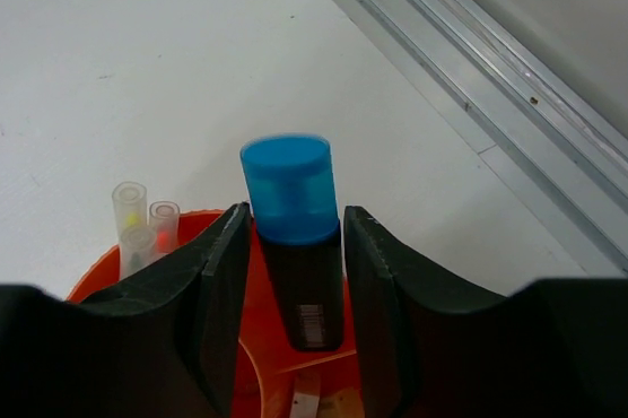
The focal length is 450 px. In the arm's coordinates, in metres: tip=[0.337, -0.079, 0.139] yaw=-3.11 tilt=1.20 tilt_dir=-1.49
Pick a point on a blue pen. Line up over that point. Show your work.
Blue pen: pixel (288, 168)
Going straight down, the gripper lands at: (295, 215)
Offset right in the image: about 0.002 m
Offset up in the image: about 0.008 m
Image right, in the arm's axes = (cos(yaw), sin(yaw)) = (cos(-3.11), sin(-3.11)) = (-1.000, -0.032)
Image up, in the arm's axes = (-sin(yaw), cos(yaw)) = (0.032, -1.000)
Move = offset right * image right + offset up * image up = 0.002 * (-1.000, -0.032) + 0.008 * (0.032, -1.000) = (-0.002, -0.008) m
Target = tip + move = (0.337, -0.079) + (-0.002, -0.008) = (0.335, -0.087) m
Length of the move = sqrt((-0.002)^2 + (-0.008)^2) = 0.008 m
Lined up to begin with (within 0.02 m)? 0.008 < 0.02, so yes
